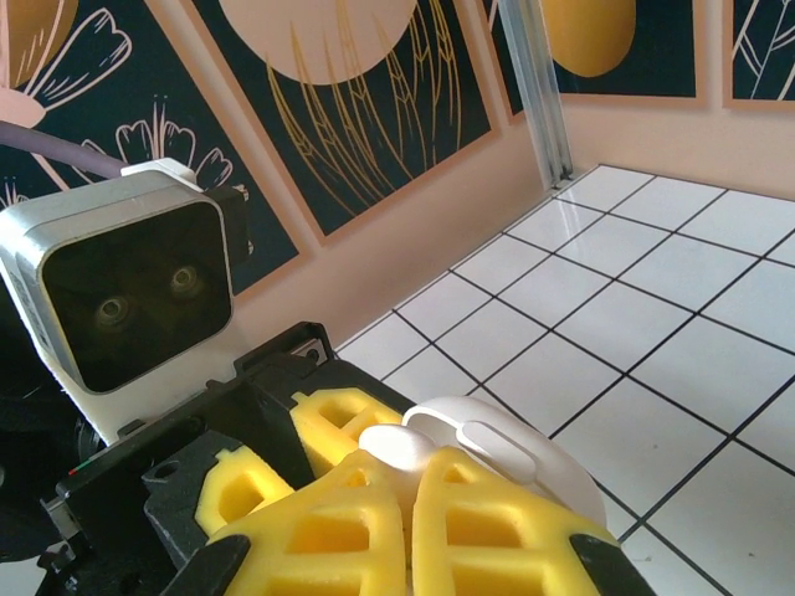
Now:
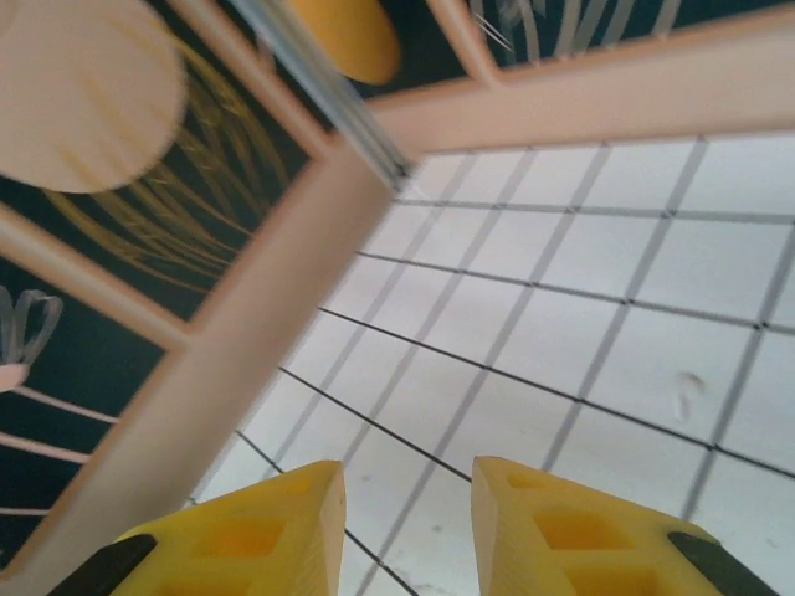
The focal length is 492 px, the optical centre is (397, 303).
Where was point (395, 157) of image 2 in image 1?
[564, 158]
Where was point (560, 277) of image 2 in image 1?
[727, 314]
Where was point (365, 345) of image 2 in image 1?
[488, 314]
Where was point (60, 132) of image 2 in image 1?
[296, 16]
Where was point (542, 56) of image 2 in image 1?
[792, 93]
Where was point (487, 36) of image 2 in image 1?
[739, 59]
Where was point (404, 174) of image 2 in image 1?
[566, 177]
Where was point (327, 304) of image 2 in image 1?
[455, 267]
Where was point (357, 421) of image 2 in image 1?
[464, 378]
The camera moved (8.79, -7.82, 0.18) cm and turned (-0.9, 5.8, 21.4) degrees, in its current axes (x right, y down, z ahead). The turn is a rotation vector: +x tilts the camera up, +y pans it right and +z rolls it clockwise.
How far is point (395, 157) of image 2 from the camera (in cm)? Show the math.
Same point in image 1: (564, 158)
Lens distortion: small
With the camera's turn undone = (564, 158) rotated by (0.9, -5.8, -21.4) degrees = (448, 112)
Parallax in x = 448 - 395 = 53 px
Pixels from centre = 448 - 397 = 51 px
Depth = (focal length * move right - pixels from centre * move ahead) / parallax = (492 * 8.79 - 51 * 0.18) / 53 = (4324.68 - 9.18) / 53 = 4315.5 / 53 = 81.4 cm
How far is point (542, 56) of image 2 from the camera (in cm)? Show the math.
Same point in image 1: (792, 93)
Lens distortion: small
With the camera's turn undone = (792, 93) rotated by (0.9, -5.8, -21.4) degrees = (624, -17)
Parallax in x = 624 - 542 = 82 px
Pixels from centre = 624 - 397 = 227 px
Depth = (focal length * move right - pixels from centre * move ahead) / parallax = (492 * 8.79 - 227 * 0.18) / 82 = (4324.68 - 40.86) / 82 = 4283.82 / 82 = 52.2 cm
